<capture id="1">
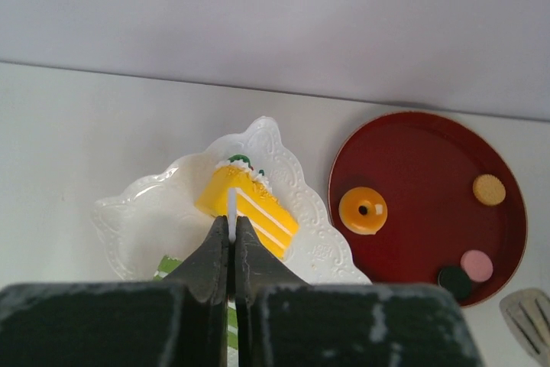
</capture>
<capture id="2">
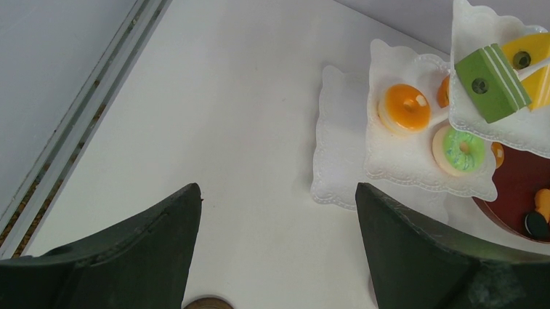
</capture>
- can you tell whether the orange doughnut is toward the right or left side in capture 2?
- right
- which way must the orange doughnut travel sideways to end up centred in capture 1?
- left
